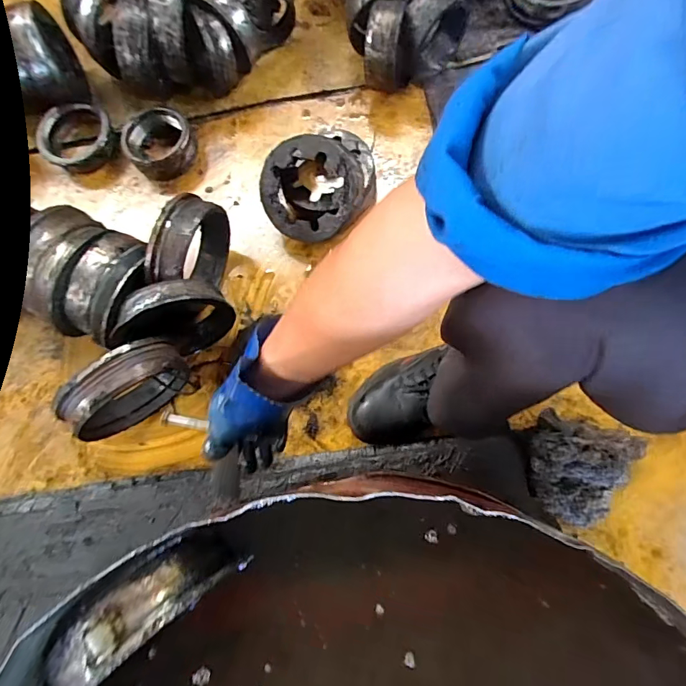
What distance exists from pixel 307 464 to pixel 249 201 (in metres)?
0.491

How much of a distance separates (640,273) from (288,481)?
58.0 cm

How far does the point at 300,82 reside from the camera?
91.6cm

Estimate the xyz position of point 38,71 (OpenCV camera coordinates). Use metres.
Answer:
(-0.527, -0.470, 0.792)

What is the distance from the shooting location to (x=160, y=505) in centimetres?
67.8

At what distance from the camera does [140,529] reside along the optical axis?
67.8 cm

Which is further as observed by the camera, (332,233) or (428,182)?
(332,233)

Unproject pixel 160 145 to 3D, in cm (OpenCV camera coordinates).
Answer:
(-35.4, -38.3, 88.7)

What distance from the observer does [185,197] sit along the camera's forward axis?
2.229 ft

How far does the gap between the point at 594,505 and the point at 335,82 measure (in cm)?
87.3

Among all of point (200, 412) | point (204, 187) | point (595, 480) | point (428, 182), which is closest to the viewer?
point (428, 182)

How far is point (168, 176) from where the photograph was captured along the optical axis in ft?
2.870

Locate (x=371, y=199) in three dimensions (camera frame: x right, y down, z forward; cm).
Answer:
(5.1, -26.0, 82.6)

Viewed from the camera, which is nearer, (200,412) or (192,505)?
(192,505)

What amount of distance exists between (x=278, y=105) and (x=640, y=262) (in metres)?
0.877

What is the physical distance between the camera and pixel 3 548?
2.226ft

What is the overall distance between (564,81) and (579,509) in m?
0.613

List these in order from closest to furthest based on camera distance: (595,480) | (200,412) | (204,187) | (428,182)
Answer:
1. (428,182)
2. (595,480)
3. (200,412)
4. (204,187)

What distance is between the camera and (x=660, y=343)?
0.225 metres

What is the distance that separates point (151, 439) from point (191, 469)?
8.8 cm

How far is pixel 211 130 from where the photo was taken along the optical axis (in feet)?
2.927

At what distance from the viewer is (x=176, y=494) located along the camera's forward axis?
2.223 feet

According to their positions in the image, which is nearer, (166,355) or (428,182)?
(428,182)
